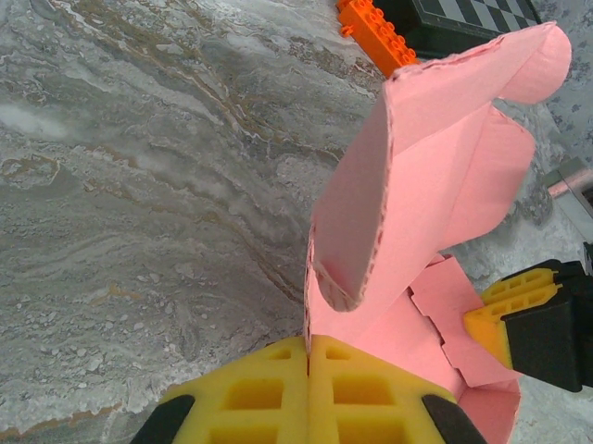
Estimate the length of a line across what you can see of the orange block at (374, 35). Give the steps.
True size ~ 3.4 cm
Endpoints: (361, 48), (388, 22)
Apparent size = sqrt((388 - 361)**2 + (48 - 22)**2) = 37 px
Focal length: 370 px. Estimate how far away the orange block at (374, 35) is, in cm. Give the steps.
Depth = focal length * true size / apparent size = 370 * 3.4 / 37 = 34.0 cm
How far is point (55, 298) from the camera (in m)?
0.157
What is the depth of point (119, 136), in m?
0.194
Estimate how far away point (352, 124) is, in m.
0.301
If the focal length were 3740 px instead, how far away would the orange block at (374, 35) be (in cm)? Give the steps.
Depth = focal length * true size / apparent size = 3740 * 3.4 / 37 = 343.7 cm
